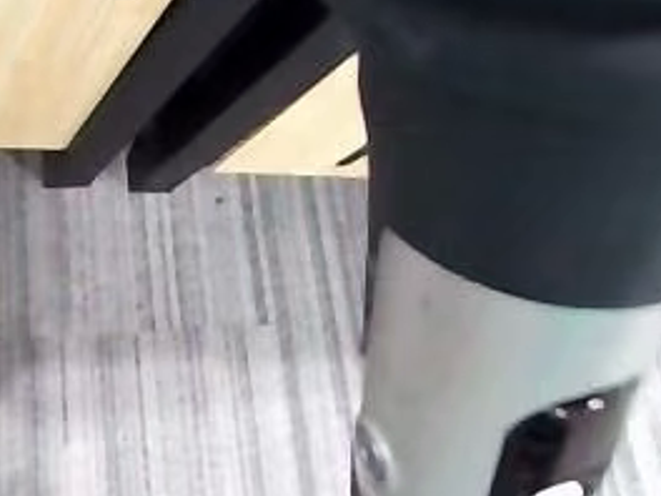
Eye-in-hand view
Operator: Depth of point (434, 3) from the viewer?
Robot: 2.7 inches
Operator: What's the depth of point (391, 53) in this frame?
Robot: 2.9 inches
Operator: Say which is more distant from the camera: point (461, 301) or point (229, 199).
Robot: point (229, 199)
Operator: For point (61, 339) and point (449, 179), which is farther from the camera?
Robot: point (61, 339)
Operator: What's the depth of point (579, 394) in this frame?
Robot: 3.7 inches
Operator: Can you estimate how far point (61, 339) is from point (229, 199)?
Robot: 9.2 inches
